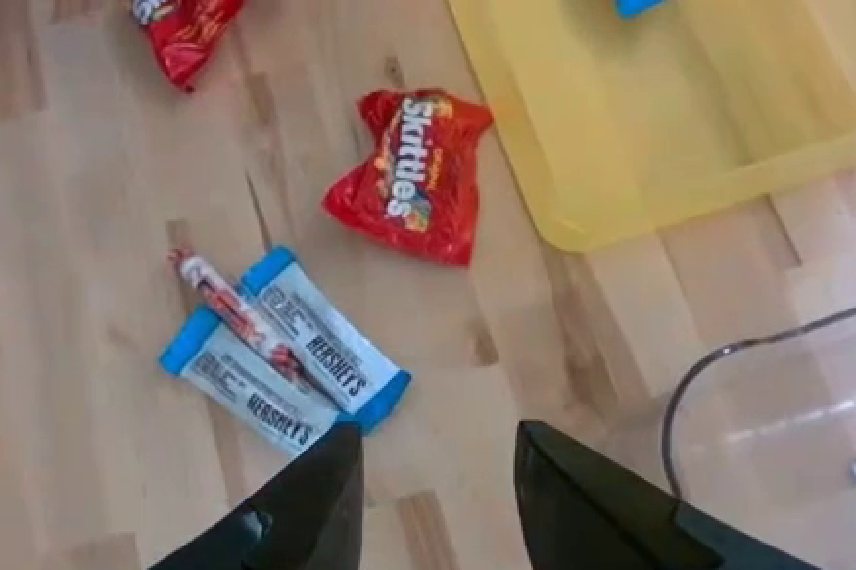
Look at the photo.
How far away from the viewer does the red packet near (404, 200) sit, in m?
0.286 metres.
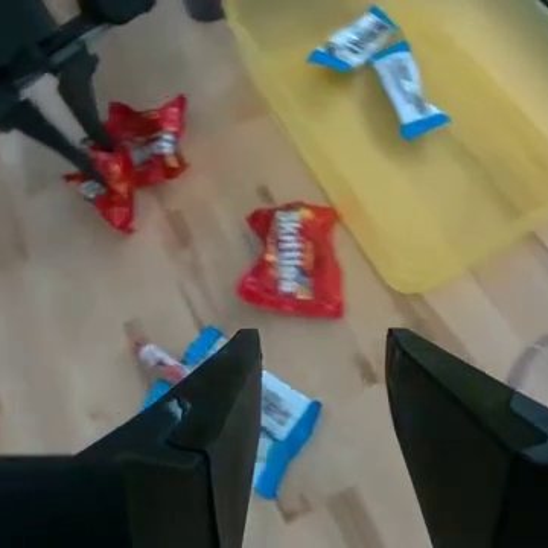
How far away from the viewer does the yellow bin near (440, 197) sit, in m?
0.351 metres.
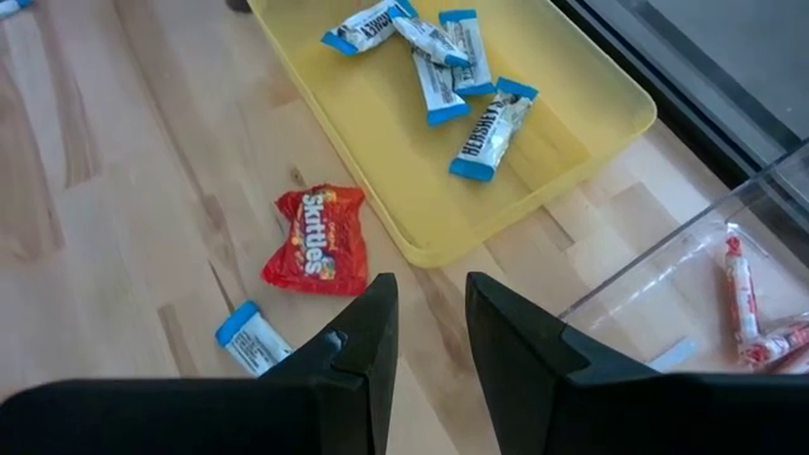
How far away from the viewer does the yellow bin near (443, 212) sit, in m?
0.303 metres.
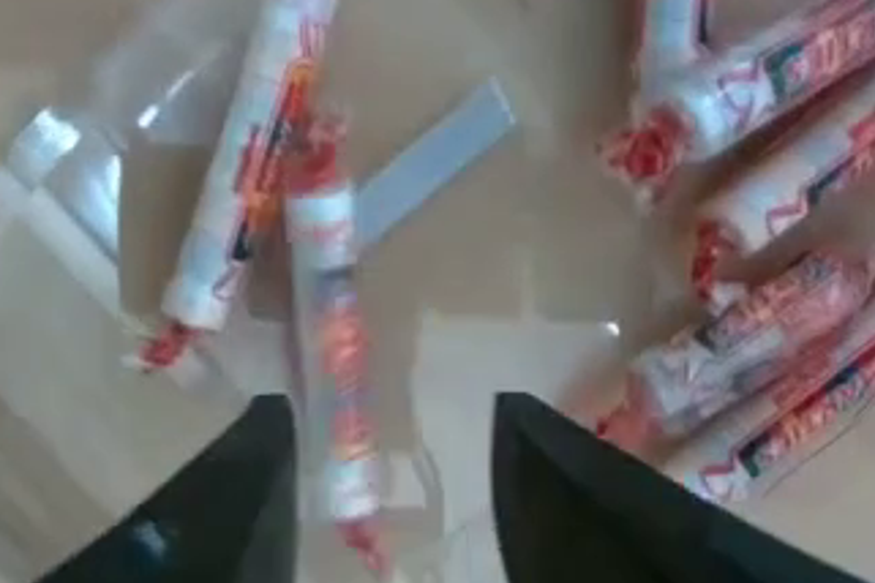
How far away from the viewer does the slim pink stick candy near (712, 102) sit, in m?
0.137 metres.
